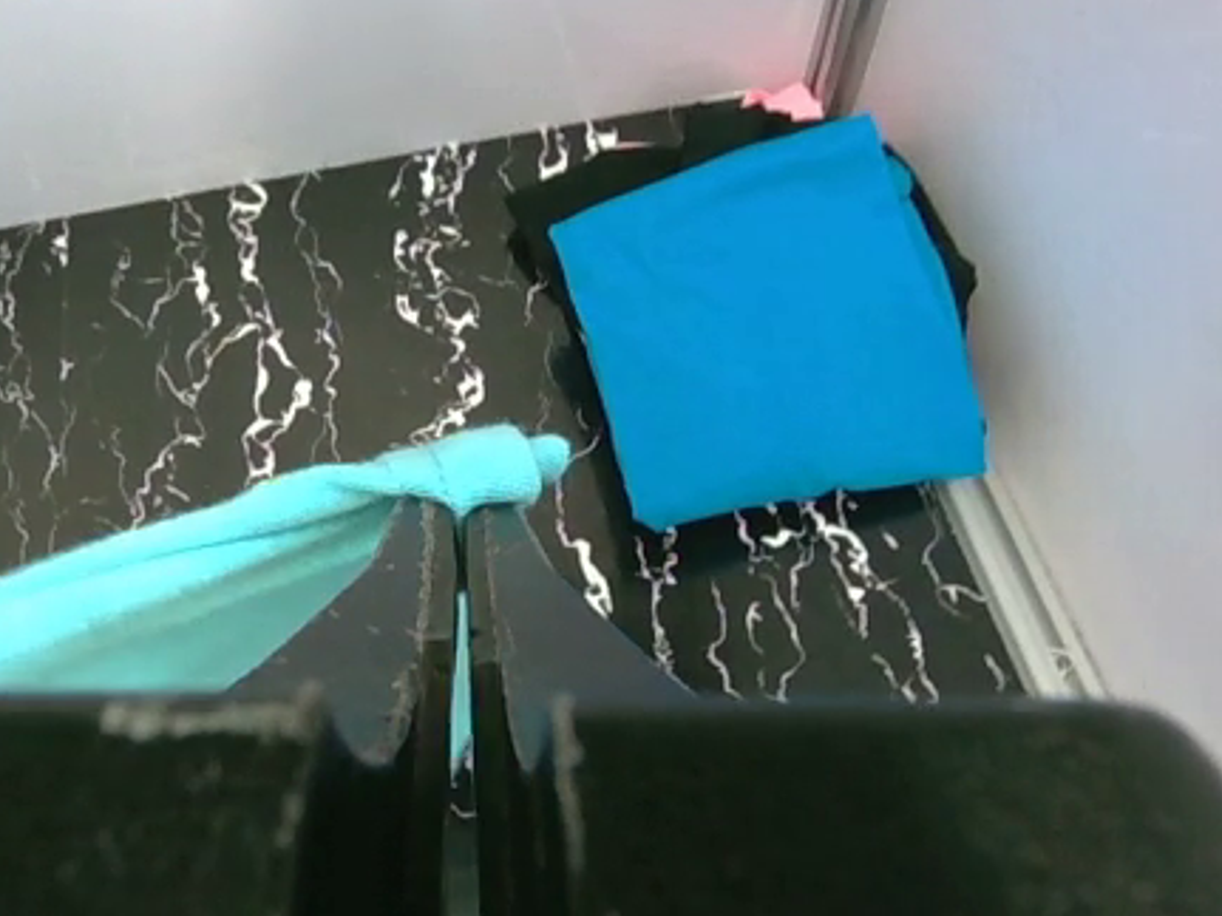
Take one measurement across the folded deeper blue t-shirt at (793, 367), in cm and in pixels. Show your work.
Real size: about 19.9 cm
Endpoints: (728, 153), (830, 490)
Apparent size = sqrt((830 - 728)^2 + (490 - 153)^2) = 352 px
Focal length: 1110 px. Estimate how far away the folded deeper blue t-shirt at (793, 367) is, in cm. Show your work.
Depth = focal length * real size / apparent size = 1110 * 19.9 / 352 = 62.8 cm
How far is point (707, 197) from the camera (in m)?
0.639
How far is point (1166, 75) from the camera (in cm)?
47.2
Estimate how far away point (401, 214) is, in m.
0.773
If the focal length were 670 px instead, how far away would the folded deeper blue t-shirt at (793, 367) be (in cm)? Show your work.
Depth = focal length * real size / apparent size = 670 * 19.9 / 352 = 37.9 cm
